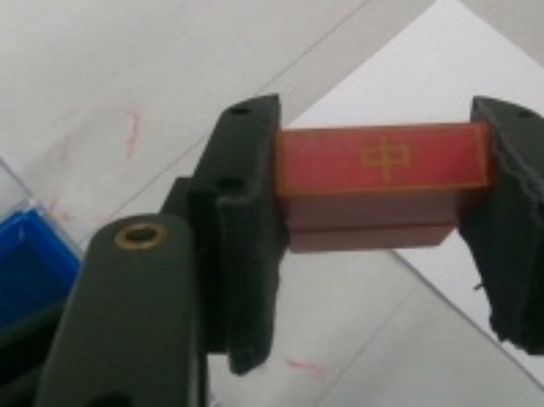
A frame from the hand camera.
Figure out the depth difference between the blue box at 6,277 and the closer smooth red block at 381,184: about 10.5 cm
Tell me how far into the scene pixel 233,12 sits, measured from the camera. about 24.1 cm
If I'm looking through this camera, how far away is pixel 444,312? about 19.6 cm
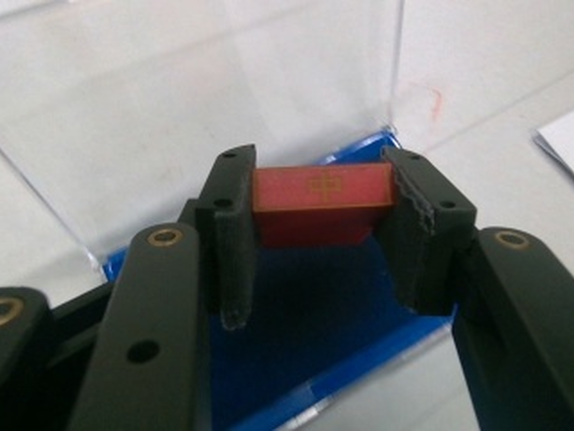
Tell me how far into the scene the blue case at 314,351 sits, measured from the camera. about 14.0 cm
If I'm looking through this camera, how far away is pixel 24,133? about 18.2 cm
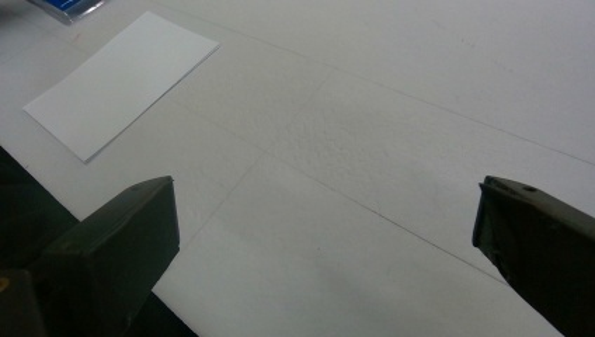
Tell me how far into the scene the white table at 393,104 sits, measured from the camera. about 21.7 cm
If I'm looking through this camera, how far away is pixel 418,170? about 18.9 cm
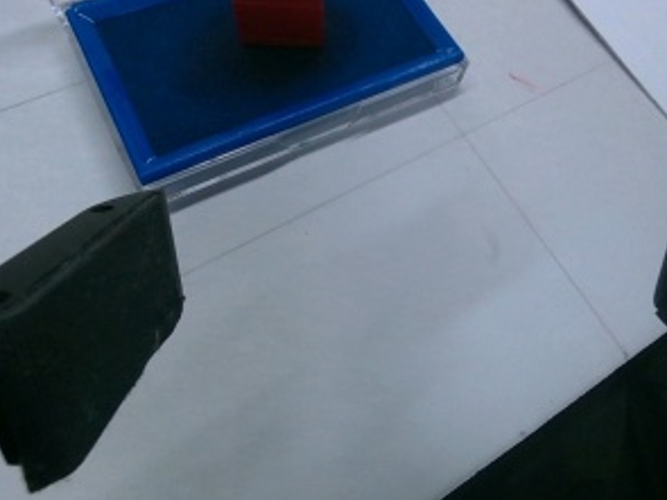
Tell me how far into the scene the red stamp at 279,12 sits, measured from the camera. about 18.2 cm
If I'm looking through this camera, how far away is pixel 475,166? about 19.4 cm
